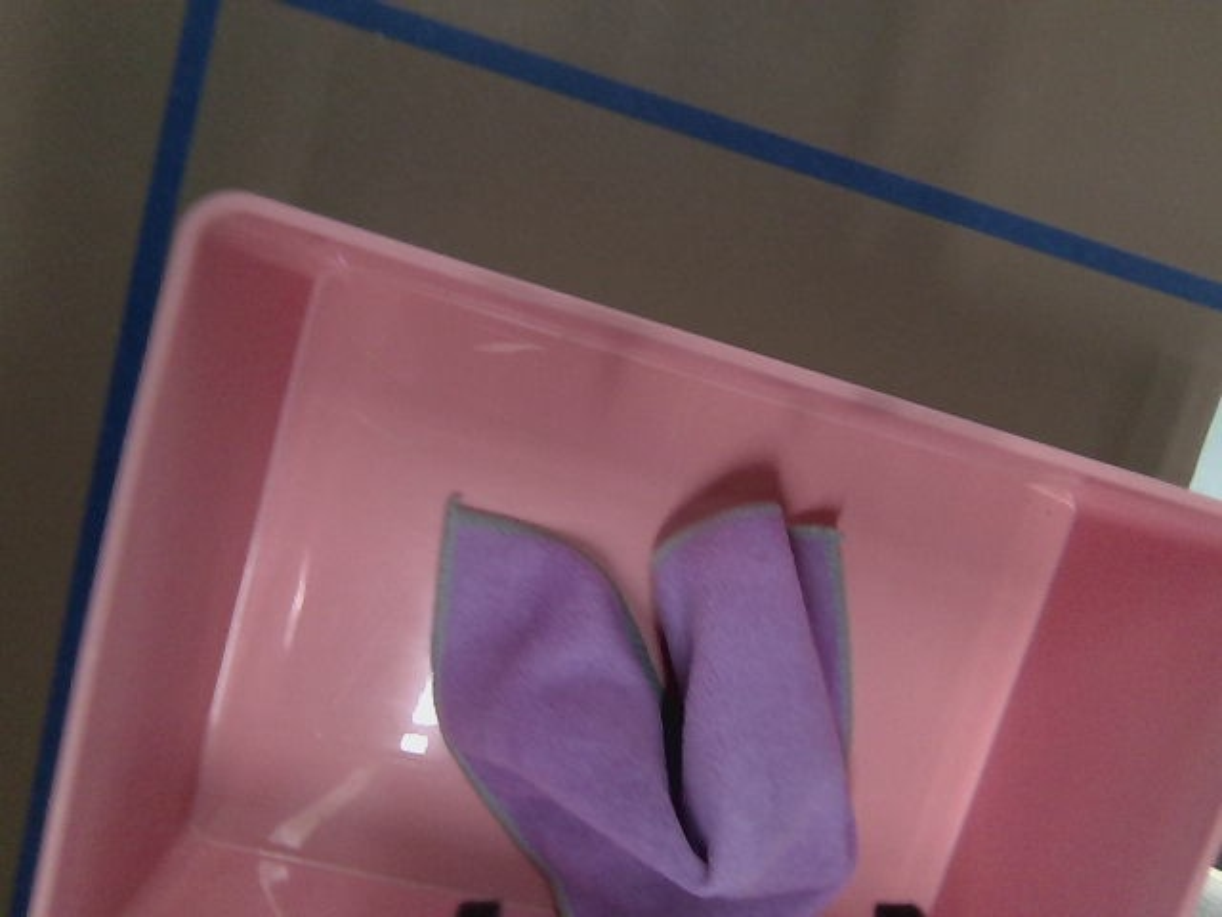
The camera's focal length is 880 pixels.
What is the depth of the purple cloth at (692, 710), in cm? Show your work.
True size ≈ 15.6 cm
Edge pixels: (438, 710), (846, 710)
Size in pixels = 846 - 438 = 408 px
Distance from the camera = focal length * true size / size in pixels = 880 * 15.6 / 408 = 33.6 cm
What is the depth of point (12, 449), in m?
0.308
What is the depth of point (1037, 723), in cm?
34.1
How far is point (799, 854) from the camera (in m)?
0.292
